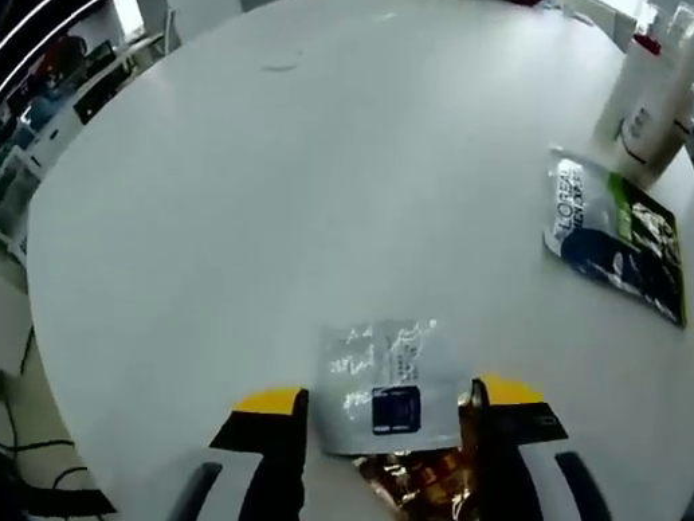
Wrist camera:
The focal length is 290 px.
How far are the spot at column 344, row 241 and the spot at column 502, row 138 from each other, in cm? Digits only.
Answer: 15.2
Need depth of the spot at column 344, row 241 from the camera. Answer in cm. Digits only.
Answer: 16.0
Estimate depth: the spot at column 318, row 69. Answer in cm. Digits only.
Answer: 27.2
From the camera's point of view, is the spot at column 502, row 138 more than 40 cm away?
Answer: No
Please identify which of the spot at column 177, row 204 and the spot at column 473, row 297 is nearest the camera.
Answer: spot at column 473, row 297
